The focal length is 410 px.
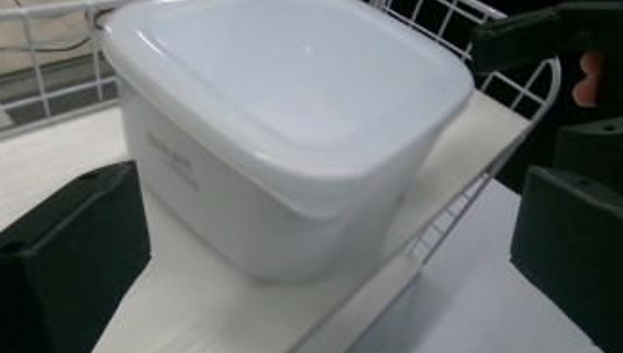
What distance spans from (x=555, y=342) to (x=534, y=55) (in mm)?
334

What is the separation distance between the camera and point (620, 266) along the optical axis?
0.069m

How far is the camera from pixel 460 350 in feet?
1.257

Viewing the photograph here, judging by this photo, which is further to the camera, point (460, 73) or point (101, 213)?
point (460, 73)

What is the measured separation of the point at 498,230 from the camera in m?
0.514

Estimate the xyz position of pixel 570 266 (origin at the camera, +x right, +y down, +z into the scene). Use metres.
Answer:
(0.049, 0.017, 0.078)

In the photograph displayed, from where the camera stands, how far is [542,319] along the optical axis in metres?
0.431

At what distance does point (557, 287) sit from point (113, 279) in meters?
0.085

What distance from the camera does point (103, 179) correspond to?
74 mm

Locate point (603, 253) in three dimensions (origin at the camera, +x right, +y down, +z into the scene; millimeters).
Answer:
(51, 13, 72)

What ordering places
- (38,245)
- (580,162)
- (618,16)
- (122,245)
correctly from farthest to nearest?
(618,16) → (580,162) → (122,245) → (38,245)

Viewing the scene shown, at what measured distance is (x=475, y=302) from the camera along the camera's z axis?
42.7 cm

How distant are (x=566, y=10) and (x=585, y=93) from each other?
0.045 m

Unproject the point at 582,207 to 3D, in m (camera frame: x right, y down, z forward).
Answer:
(0.049, 0.006, 0.076)

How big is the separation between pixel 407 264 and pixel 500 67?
0.251 metres

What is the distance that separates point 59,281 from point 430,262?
0.431 metres

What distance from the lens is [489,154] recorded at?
259mm

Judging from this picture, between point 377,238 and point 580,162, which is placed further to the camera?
point 377,238

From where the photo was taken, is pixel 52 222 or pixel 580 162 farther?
pixel 580 162

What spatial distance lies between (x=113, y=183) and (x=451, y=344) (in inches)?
15.21

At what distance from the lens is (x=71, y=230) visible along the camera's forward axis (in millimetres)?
63

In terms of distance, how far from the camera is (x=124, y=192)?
0.077 m

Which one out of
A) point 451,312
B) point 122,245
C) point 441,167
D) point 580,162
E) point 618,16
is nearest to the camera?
point 122,245
